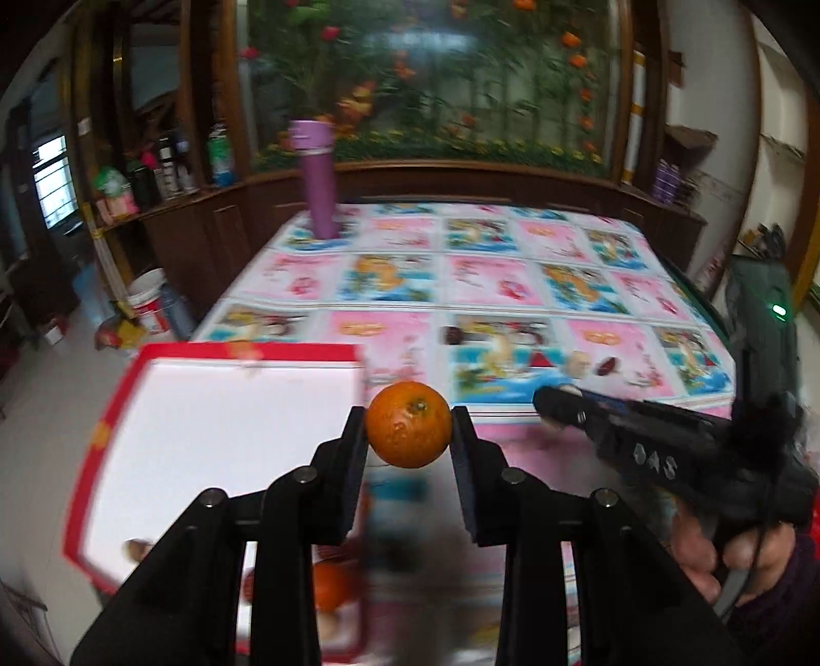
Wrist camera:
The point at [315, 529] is 15 cm above the table.
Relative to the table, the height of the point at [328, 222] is 3 cm.
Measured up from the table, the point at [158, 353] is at 3 cm.
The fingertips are 11 cm off the table.
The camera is 23 cm above the table.
